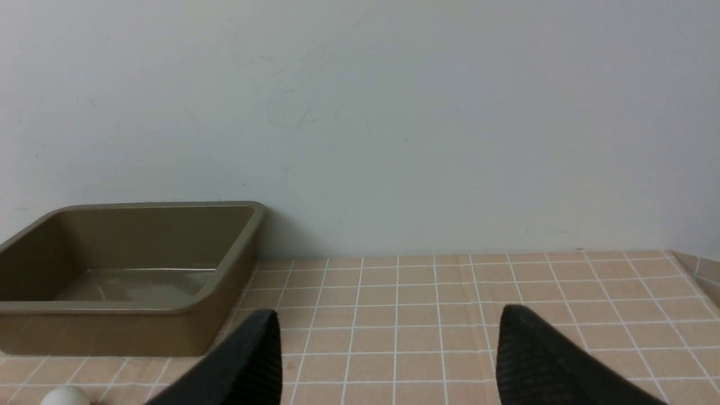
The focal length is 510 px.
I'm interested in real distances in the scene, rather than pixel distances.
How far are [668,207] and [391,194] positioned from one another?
0.336 metres

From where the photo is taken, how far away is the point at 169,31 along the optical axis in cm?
58.1

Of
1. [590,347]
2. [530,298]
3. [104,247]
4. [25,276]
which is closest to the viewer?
[590,347]

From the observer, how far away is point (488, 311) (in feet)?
1.857

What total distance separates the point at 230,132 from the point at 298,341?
26.9 cm

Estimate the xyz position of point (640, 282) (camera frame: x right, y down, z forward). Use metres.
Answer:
(0.309, 0.082, 0.589)

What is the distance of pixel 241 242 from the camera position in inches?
22.49

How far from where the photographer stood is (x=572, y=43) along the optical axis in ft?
1.795

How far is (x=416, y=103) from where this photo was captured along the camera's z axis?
593 mm

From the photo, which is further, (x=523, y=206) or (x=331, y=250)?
(x=331, y=250)

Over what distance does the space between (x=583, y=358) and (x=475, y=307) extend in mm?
498

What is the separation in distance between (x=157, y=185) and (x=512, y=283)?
47.0cm

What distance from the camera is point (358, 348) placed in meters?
0.531

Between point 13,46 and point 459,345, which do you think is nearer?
point 459,345

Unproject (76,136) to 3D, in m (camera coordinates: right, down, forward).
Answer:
(-0.375, -0.096, 0.653)

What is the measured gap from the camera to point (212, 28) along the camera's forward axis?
0.576 metres

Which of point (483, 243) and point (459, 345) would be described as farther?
point (483, 243)

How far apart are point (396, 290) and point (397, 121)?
0.203 m

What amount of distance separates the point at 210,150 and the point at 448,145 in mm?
298

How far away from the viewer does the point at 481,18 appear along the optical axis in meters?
0.544

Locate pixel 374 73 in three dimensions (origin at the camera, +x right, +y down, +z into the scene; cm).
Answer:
(0.4, -15.7, 58.2)

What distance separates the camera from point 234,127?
0.628 m

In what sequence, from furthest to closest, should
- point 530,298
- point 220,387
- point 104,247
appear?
point 104,247, point 530,298, point 220,387
